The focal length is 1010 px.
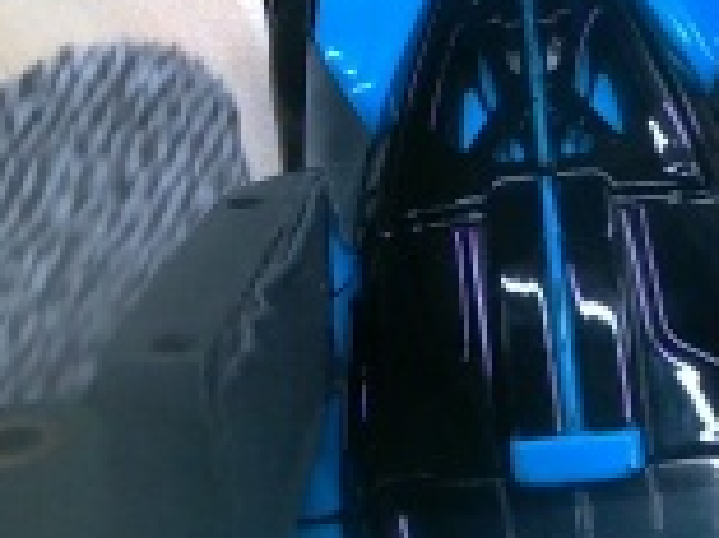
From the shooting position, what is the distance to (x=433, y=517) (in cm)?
8.0

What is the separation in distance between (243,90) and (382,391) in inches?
3.33

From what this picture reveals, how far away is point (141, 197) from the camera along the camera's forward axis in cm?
10.6

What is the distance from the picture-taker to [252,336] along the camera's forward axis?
74mm

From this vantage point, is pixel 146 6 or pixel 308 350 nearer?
pixel 308 350

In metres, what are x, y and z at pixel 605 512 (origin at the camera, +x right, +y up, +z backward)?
(0.019, -0.018, -0.076)

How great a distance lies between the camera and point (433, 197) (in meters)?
0.091

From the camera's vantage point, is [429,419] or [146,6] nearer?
[429,419]

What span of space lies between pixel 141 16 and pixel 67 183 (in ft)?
0.245

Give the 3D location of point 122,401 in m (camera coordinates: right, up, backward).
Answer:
(-0.014, -0.008, -0.066)

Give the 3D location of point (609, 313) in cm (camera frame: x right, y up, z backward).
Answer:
(2.0, -0.4, -8.0)

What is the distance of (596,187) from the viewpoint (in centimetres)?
8.5

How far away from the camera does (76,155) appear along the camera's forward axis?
10.6cm

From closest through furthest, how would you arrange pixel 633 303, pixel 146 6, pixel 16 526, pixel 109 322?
pixel 16 526 < pixel 633 303 < pixel 109 322 < pixel 146 6

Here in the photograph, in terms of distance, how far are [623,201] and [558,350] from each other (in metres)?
0.015

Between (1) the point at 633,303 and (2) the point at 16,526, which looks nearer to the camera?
(2) the point at 16,526

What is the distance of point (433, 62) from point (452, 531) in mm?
47

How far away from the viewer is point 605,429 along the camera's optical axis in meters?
0.076

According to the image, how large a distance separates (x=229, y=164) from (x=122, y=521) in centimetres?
5.0

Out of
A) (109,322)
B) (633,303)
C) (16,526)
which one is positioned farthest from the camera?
(109,322)

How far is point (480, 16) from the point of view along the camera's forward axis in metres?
0.103

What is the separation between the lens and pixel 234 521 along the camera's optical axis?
0.230 feet

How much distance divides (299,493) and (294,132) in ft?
0.131
